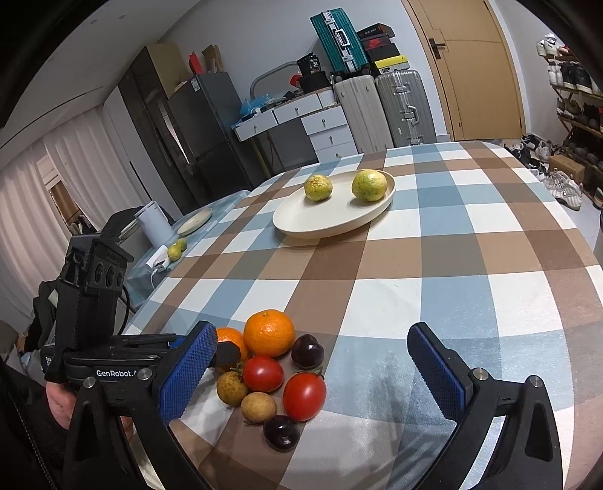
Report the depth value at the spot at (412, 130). 141.5 cm.
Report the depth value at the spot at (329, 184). 37.7 cm.
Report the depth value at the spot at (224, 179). 217.7 cm.
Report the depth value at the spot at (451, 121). 163.2 cm.
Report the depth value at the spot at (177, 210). 278.0 cm.
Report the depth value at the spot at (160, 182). 249.4 cm.
